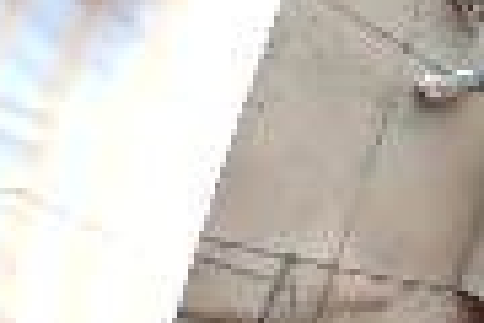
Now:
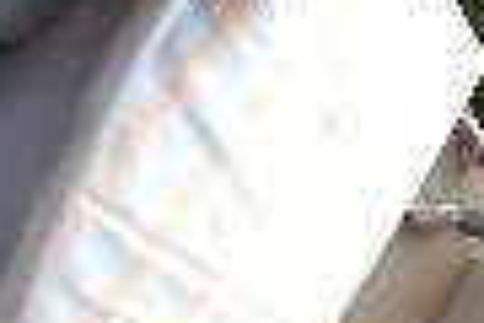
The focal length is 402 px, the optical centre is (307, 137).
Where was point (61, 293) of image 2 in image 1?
out of view
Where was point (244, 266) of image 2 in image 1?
[75, 104]
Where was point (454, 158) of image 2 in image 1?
[454, 21]
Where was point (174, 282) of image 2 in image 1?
[6, 134]
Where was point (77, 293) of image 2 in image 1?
out of view
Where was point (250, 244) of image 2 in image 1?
[73, 79]
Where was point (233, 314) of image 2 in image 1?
[82, 160]
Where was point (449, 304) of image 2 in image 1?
out of view
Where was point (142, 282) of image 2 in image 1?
out of view
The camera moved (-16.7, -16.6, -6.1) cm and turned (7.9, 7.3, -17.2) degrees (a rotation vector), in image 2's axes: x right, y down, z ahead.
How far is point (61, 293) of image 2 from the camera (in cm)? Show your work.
In image 1: out of view, so can't triangulate
Depth ≈ 26.8 cm
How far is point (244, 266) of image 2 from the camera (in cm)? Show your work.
In image 1: (75, 104)
Lens distortion: too large to triangulate
Depth ≈ 35.2 cm
